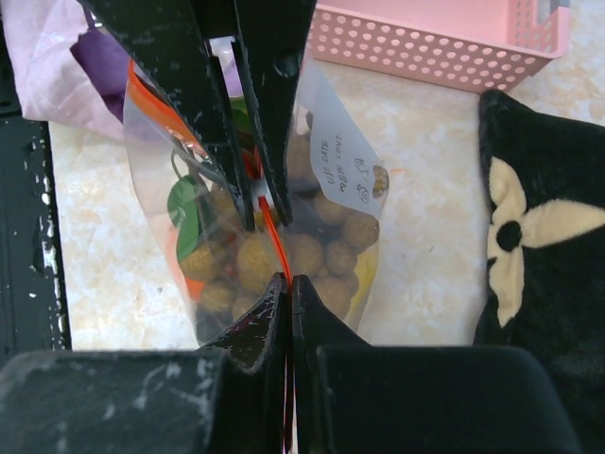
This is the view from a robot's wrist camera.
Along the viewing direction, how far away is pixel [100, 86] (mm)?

356

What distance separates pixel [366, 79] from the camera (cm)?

42.8

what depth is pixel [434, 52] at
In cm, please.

38.0

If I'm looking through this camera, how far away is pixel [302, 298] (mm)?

113

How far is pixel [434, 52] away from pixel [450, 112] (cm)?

7.4

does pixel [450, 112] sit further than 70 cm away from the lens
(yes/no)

no

